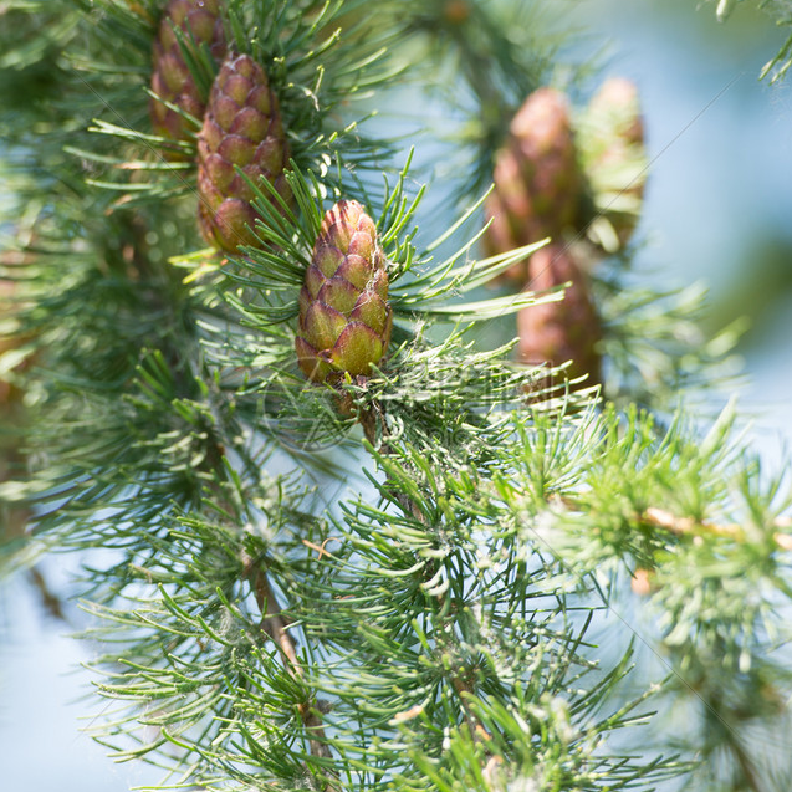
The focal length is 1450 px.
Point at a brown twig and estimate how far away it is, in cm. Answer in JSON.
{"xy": [778, 542], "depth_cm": 23.8}
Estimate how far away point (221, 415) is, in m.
0.294
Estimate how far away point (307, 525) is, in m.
0.280
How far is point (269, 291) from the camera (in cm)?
26.1
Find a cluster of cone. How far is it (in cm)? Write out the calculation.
Position in the image: (255, 159)
Endpoints: (165, 5), (374, 368)
Apparent size = sqrt((374 - 165)**2 + (368 - 5)**2) = 419 px
Actual size ~ 7.7 cm
Depth = focal length * actual size / apparent size = 1450 * 7.7 / 419 = 26.6 cm
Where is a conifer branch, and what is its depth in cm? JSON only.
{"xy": [476, 735], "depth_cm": 23.9}
